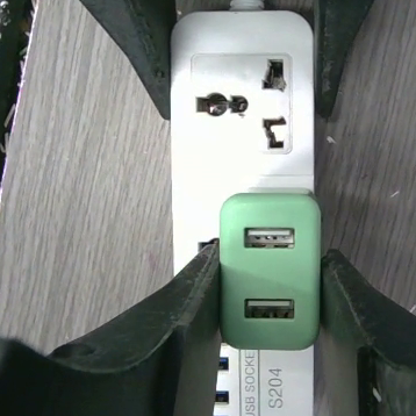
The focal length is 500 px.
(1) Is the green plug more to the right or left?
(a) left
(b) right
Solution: b
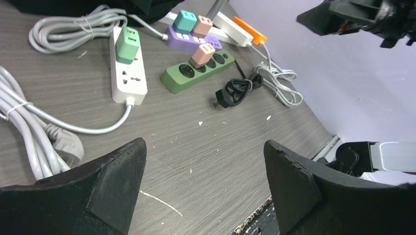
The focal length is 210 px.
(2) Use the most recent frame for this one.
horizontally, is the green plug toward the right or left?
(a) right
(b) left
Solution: b
